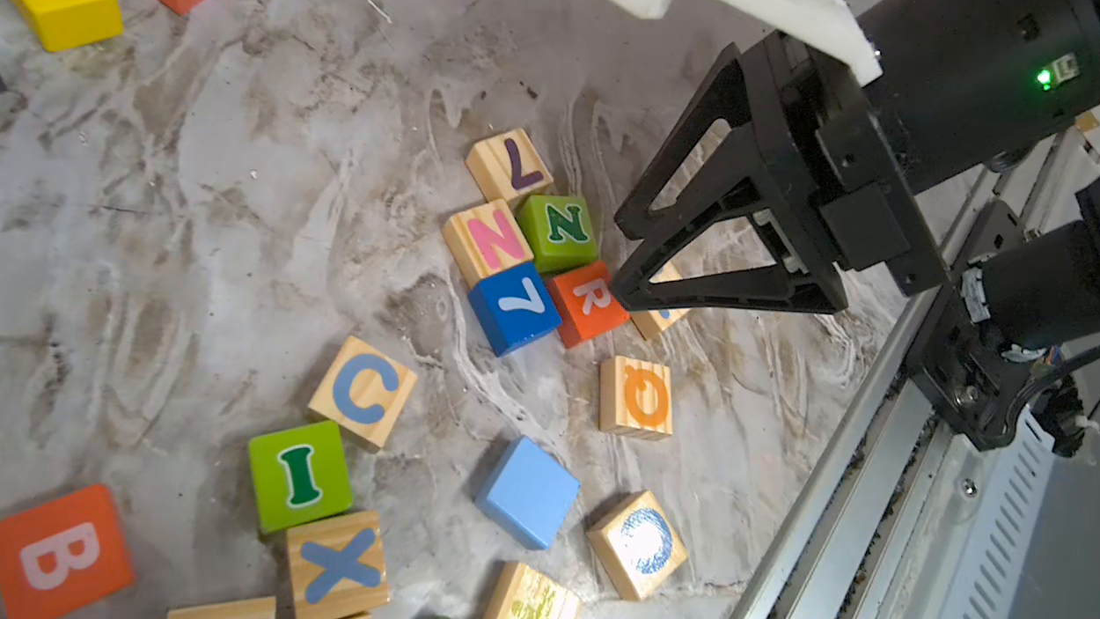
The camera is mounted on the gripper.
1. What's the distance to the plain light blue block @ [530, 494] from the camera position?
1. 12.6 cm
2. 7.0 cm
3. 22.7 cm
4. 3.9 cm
3
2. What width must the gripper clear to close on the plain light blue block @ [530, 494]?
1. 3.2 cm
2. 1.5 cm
1
